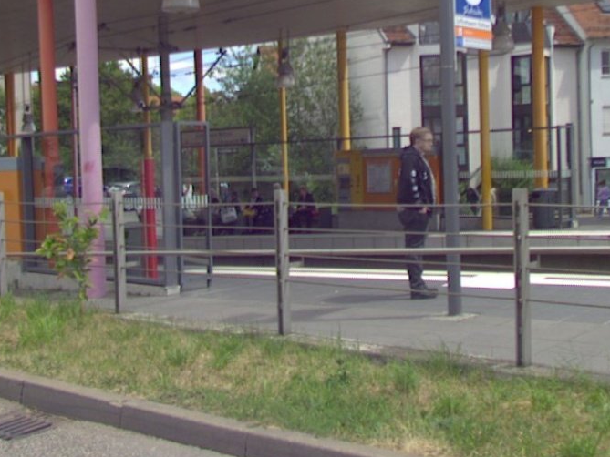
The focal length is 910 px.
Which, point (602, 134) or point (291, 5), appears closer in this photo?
point (291, 5)

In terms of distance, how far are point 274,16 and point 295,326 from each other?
45.3ft

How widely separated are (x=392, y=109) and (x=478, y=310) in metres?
32.4

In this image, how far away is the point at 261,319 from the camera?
9.38 m

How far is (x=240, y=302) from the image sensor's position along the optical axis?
1068cm

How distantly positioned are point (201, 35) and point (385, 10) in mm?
5812

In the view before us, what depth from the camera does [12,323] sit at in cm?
813

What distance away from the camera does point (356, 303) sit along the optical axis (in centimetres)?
1000

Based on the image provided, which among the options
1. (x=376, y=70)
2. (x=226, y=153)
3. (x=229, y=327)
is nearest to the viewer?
(x=229, y=327)

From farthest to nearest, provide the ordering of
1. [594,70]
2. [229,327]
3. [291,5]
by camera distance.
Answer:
[594,70] → [291,5] → [229,327]

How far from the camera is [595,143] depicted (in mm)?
44974

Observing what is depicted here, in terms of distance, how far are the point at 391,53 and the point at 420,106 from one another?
8.81ft

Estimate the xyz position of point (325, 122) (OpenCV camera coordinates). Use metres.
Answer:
(0.90, -4.80, 42.15)

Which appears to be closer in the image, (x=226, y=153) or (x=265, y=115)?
(x=226, y=153)

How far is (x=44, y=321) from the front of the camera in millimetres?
7625

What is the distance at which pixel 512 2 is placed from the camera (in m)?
20.5

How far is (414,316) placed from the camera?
8.96m

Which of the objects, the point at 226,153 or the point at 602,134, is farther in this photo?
the point at 602,134

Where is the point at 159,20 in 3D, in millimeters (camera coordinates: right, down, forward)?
(-3314, -4580, 20219)

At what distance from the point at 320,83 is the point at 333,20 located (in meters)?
19.5

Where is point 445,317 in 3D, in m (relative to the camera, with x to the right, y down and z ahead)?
(1.30, 0.80, 8.73)

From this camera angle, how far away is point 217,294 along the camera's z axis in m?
11.6

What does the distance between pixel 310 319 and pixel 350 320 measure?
0.46m
